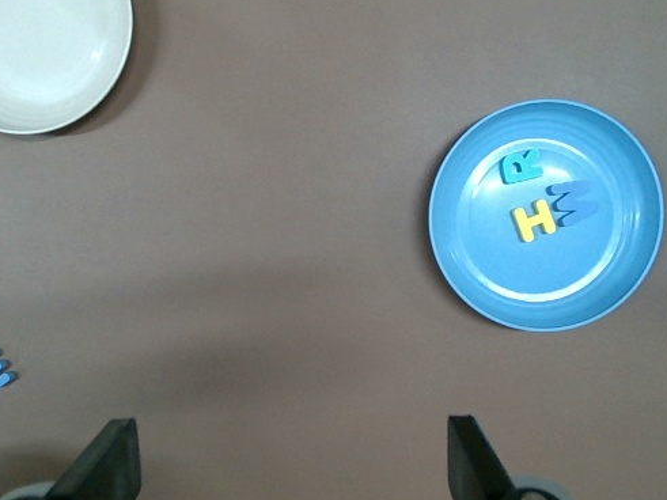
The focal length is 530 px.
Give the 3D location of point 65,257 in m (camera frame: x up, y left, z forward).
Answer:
(-0.007, 0.253, 0.492)

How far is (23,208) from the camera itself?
1.609 feet

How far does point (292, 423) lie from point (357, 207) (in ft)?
0.69

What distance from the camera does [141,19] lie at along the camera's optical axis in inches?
18.60

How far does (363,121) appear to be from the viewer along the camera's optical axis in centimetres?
47.1

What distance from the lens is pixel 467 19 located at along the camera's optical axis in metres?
0.46

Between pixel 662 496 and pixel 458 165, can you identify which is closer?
pixel 458 165

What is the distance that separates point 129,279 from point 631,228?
45.5 centimetres

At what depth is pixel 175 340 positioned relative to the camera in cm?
49.4

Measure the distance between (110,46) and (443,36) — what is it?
0.985ft

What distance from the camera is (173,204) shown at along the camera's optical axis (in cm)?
48.4

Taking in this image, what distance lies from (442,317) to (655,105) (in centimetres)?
26.7

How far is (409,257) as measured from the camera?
0.48 m

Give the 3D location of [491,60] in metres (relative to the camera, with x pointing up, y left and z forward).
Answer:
(0.169, -0.140, 0.463)

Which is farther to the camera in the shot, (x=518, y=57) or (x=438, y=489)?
(x=438, y=489)

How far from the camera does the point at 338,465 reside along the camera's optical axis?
1.631 feet

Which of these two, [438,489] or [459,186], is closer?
[459,186]

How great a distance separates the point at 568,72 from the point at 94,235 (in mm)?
458

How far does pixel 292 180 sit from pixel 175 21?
0.594ft

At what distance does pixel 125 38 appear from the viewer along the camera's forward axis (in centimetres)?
45.5

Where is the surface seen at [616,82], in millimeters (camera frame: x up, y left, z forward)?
(149, -251, 460)
